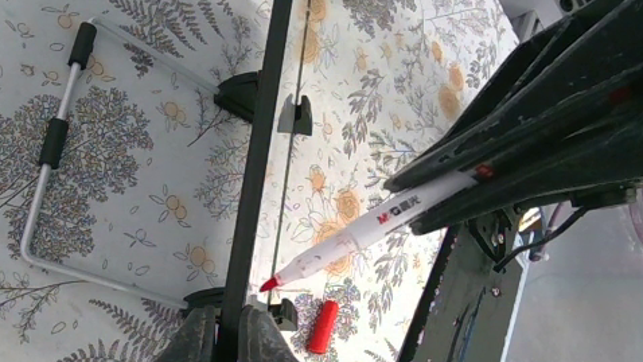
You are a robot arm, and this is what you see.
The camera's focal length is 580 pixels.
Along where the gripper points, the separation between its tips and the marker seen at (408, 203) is 53 mm.
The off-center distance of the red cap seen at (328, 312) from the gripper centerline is 65 mm to the right.
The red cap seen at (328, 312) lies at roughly 419 mm from the camera.
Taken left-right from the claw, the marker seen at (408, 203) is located 57 mm to the right.
